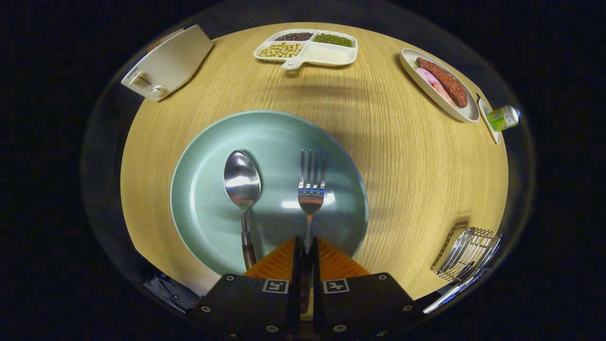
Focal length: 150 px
**Question:** Work out how far the round wood-grain table seen at x=402, y=156 is from the camera's viewpoint. Answer in a sentence.
**Answer:** That's 161 mm.

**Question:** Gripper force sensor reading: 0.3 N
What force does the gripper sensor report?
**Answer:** 0.3 N

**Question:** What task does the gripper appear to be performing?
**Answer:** Picking up or placing a fork.

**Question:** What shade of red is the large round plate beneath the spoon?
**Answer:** The plate is pale green, not red.

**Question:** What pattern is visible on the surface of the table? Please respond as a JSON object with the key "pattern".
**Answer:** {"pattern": "wood grain"}

**Question:** What's the depth to the green plate seen at x=208, y=189? Answer in a sentence.
**Answer:** The green plate seen at x=208, y=189 sits about 155 mm away.

